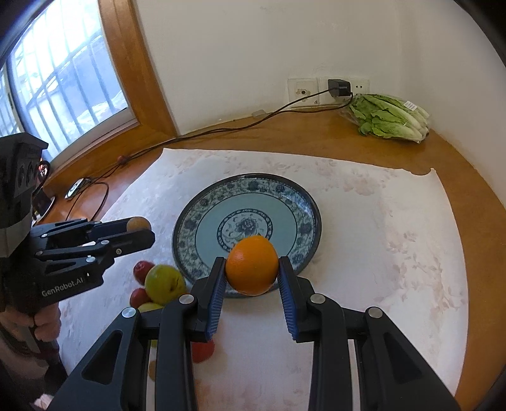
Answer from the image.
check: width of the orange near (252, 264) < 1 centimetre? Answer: Nope.
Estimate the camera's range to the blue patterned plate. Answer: 25.1 centimetres.
